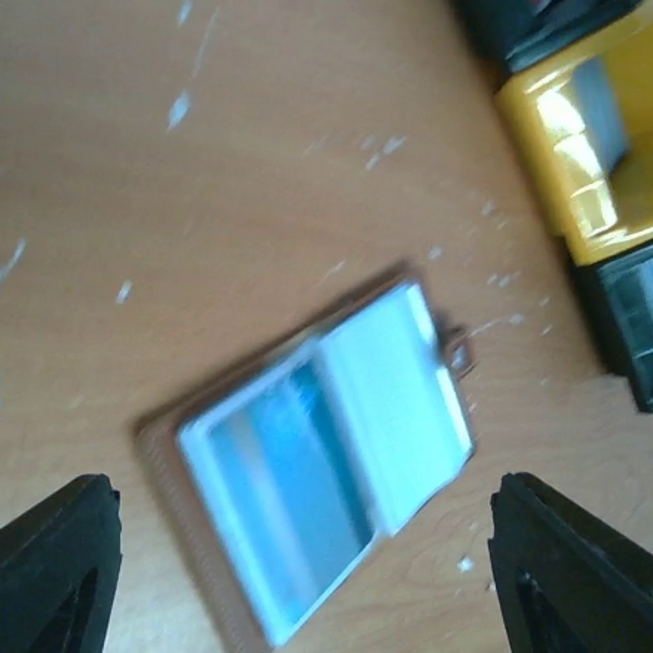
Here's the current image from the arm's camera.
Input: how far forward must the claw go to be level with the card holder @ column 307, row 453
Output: Something like 4.3 inches.
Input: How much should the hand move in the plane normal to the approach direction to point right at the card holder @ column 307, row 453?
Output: You'd move 0.1 inches to the right and 3.1 inches down.
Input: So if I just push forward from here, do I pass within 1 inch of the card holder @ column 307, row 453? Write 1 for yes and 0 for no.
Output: 0
